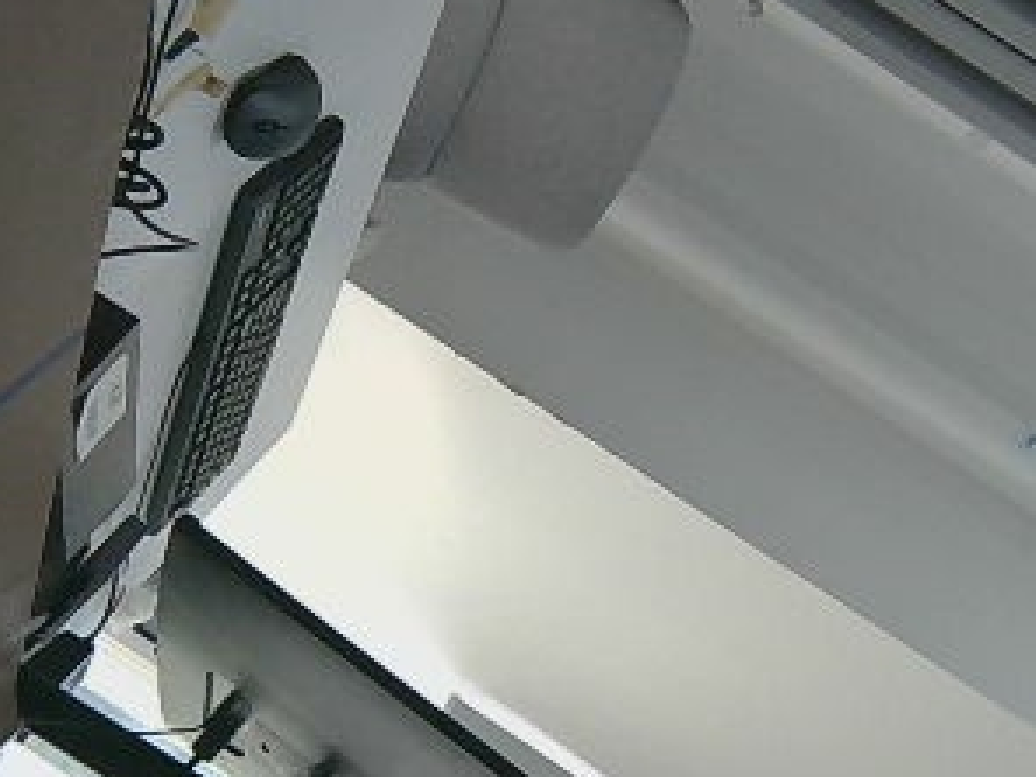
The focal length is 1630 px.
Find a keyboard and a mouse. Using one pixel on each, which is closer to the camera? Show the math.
Keyboard: pixel (271, 215), depth ≈ 127.2 cm
Mouse: pixel (271, 110), depth ≈ 112.0 cm
Comparison: 112.0 < 127.2
Answer: mouse
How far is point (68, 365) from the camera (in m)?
0.830
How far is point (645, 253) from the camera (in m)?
2.615
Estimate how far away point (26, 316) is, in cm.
74.1
